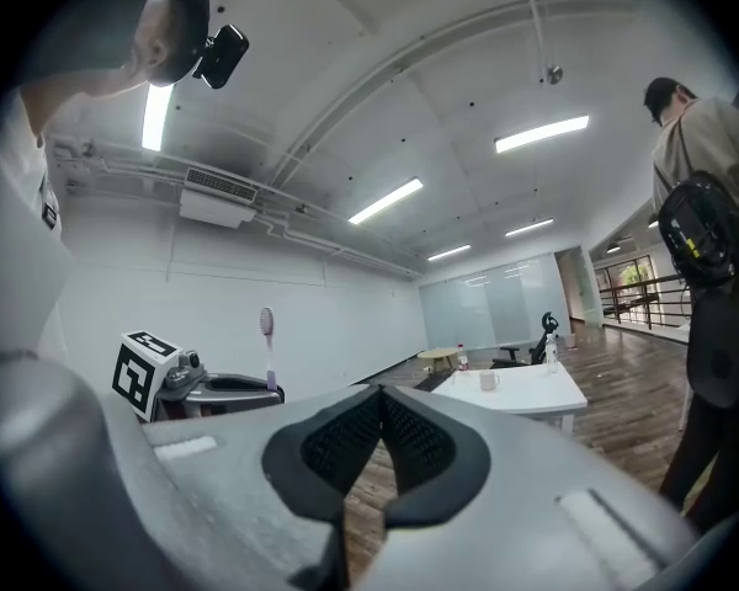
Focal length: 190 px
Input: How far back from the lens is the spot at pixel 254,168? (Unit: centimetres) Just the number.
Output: 204.6
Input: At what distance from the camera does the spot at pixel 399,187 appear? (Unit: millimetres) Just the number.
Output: 2024
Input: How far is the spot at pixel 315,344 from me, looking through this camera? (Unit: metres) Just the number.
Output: 3.158
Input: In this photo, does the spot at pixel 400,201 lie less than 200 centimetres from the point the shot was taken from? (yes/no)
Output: No
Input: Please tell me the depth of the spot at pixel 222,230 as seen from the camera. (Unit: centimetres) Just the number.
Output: 238.0
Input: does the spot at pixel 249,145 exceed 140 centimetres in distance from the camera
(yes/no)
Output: Yes
